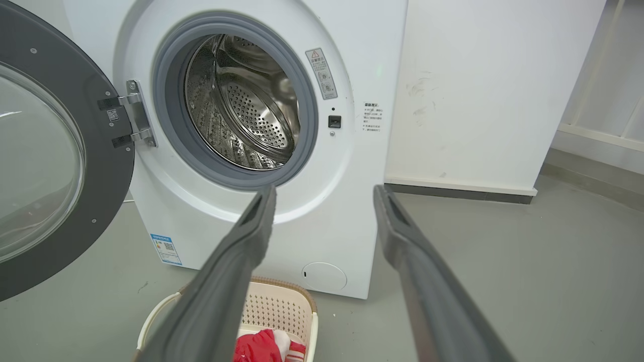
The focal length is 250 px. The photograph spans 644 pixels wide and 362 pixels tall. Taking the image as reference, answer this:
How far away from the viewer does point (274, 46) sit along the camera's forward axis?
0.406 meters

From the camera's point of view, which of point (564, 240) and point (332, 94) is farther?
point (564, 240)

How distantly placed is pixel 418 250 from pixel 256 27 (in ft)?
1.432

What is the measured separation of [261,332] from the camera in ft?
1.705

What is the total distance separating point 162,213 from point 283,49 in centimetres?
50.6

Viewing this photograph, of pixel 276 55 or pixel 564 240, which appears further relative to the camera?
pixel 564 240

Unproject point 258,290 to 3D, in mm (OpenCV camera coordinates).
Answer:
(-137, 252, 559)

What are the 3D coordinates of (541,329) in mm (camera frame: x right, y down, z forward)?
(545, 369, 578)

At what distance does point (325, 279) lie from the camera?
62.7 cm

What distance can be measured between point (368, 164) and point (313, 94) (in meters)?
0.158

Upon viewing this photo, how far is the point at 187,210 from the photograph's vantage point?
60.3 cm

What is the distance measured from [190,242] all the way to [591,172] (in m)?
1.789

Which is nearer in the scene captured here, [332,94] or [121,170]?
[332,94]

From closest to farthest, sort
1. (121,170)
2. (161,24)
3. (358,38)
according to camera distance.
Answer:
1. (358,38)
2. (161,24)
3. (121,170)

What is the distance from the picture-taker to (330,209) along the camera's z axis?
0.519m

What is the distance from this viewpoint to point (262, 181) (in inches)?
21.14

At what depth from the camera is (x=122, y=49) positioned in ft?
1.483

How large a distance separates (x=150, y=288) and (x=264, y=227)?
0.819 m

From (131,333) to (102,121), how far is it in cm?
50.9

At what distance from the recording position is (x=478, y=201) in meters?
1.065

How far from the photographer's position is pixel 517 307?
24.92 inches

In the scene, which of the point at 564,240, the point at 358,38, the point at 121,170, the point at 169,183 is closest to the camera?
the point at 358,38

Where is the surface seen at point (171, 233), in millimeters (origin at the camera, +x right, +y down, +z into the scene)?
(-397, 143, 660)
